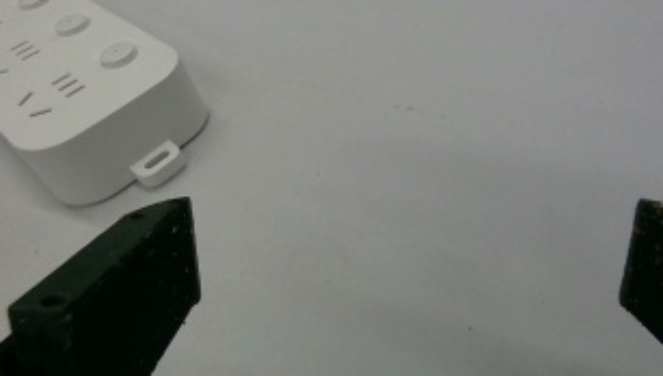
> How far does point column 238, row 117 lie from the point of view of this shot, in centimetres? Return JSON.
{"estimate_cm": 20.8}
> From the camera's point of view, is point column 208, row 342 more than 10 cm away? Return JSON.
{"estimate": true}
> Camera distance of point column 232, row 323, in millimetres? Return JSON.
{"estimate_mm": 149}
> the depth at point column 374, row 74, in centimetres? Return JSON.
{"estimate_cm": 21.2}
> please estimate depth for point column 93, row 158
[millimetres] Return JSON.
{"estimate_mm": 178}
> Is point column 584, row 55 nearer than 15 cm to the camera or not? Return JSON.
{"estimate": false}
